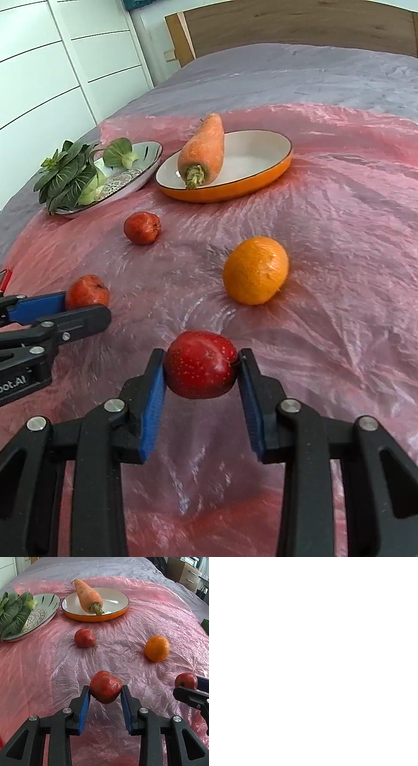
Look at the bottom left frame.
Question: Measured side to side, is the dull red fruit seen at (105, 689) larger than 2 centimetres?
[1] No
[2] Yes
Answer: 2

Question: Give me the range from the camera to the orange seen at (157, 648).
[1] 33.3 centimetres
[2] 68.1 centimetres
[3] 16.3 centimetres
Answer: 3

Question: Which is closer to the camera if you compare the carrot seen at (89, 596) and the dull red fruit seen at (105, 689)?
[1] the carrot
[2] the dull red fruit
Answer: 2

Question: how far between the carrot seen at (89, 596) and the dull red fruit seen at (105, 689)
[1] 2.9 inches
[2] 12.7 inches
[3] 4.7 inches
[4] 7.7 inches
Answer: 4

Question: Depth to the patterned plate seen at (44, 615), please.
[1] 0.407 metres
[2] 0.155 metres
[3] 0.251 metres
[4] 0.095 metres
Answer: 3

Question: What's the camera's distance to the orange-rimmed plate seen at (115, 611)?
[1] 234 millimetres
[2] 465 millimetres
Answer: 1

